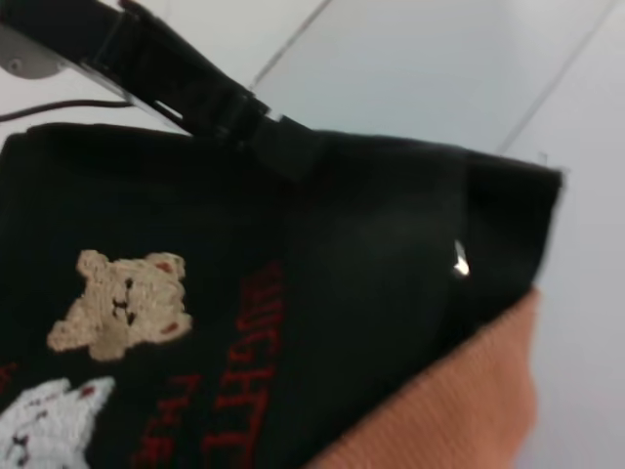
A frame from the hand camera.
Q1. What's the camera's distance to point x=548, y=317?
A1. 547 millimetres

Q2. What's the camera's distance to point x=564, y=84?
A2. 672 millimetres

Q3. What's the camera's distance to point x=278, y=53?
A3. 889 millimetres

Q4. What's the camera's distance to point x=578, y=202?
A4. 594 millimetres

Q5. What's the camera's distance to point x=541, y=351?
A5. 535 millimetres

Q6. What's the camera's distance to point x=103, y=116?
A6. 758 millimetres

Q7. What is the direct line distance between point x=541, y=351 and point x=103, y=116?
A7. 583 millimetres

